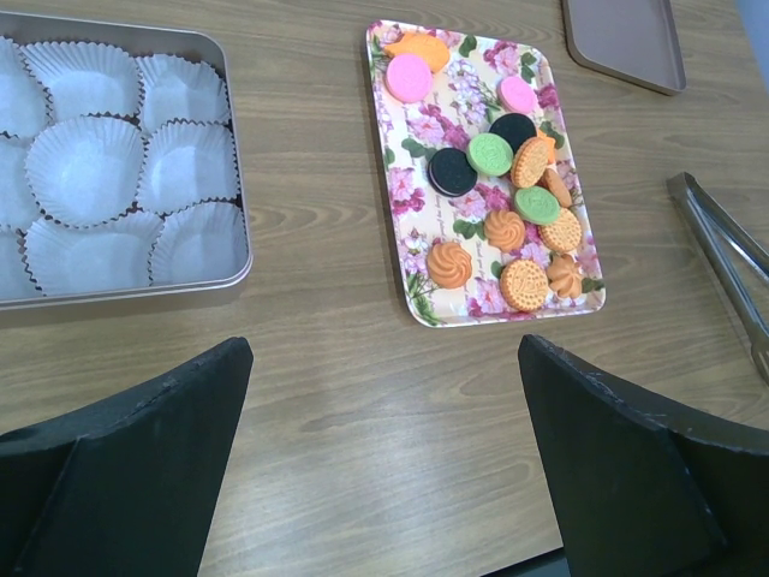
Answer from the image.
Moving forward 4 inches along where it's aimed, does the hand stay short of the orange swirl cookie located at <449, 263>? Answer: Yes.
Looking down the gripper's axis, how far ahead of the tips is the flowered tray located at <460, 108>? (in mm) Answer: 353 millimeters.
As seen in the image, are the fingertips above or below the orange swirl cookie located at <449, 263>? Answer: Below.
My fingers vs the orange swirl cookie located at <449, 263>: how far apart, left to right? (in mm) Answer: Right: 55 millimeters.
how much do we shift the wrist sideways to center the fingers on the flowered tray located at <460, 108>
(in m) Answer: Right: 0.075 meters.
